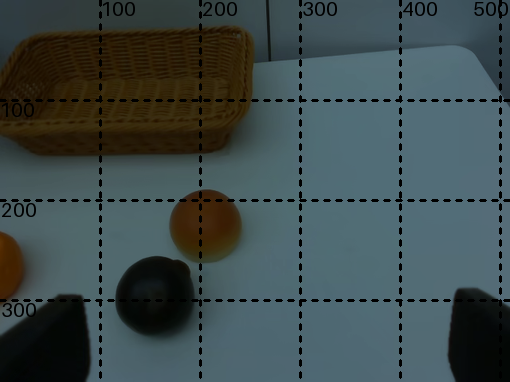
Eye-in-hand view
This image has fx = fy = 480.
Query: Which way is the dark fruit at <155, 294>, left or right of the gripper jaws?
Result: left
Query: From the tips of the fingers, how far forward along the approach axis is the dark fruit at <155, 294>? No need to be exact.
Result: around 21 cm
